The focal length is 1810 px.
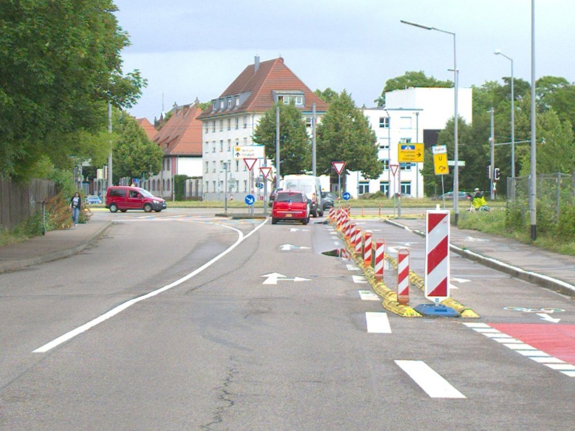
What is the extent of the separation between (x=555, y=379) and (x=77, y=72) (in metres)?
26.5

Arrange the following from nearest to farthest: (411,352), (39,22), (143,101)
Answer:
(411,352)
(39,22)
(143,101)

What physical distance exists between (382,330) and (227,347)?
2.79 meters

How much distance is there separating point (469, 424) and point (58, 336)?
22.4ft

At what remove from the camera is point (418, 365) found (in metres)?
15.3

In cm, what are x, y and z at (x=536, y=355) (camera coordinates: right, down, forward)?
(224, 125, 1632)

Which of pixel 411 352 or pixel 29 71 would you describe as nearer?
pixel 411 352

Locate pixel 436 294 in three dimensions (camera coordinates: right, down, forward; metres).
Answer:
(2.11, 1.10, 25.53)

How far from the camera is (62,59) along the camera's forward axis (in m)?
37.8

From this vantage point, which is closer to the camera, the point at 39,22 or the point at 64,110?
the point at 39,22

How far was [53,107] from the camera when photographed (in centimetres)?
4105

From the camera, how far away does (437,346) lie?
17.0 metres

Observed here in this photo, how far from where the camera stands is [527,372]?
48.4 ft

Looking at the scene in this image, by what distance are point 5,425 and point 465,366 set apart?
541cm

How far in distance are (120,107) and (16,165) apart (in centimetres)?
433

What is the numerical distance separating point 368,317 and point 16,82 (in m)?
18.8

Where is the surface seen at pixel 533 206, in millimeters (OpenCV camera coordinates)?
(8144, -296, 59984)

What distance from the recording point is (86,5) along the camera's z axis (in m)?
37.5

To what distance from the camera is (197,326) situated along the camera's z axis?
18.7 m

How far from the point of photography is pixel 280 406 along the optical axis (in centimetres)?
1215

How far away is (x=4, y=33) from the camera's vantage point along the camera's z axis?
1462 inches

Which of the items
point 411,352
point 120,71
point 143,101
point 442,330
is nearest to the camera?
point 411,352

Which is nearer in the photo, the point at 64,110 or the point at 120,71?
the point at 64,110
